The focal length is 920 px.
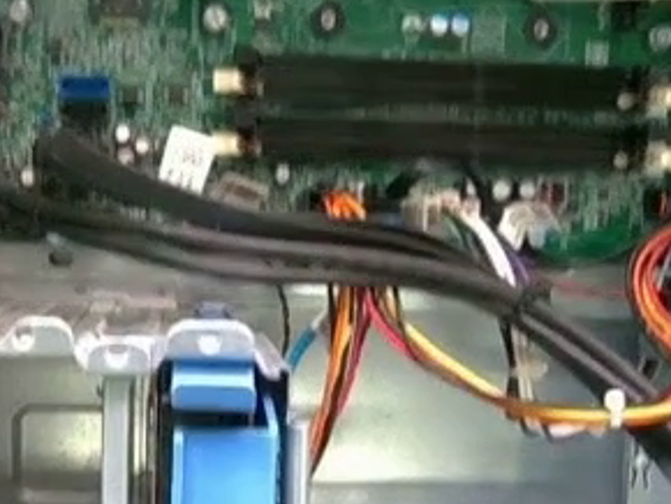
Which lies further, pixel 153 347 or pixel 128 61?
pixel 128 61

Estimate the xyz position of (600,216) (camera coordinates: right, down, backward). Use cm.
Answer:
(9.3, -1.2, -34.1)

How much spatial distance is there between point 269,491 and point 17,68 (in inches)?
7.48

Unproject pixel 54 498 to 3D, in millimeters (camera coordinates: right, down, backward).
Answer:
(-103, 91, -324)

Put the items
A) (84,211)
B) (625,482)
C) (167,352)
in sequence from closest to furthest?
(167,352) < (84,211) < (625,482)

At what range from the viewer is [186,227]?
248 millimetres

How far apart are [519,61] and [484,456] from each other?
5.78 inches

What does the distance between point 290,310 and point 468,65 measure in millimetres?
104

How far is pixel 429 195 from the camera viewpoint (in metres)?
0.31

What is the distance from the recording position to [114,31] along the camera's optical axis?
310 mm

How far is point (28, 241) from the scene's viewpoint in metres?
0.31

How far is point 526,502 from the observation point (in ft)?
1.18

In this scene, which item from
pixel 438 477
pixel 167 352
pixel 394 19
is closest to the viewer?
pixel 167 352

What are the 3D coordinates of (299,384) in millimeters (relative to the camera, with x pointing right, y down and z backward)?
(-14, 49, -338)

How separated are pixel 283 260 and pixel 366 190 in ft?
0.24

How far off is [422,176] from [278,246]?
8.3cm

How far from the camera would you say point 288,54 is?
0.31m

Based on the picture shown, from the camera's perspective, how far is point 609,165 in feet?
1.10

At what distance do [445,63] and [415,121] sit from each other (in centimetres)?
2.2

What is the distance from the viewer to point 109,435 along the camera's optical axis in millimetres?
180

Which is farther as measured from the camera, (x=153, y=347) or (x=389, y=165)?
(x=389, y=165)

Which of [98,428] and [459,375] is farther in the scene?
[98,428]

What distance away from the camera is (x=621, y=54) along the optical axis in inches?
13.38
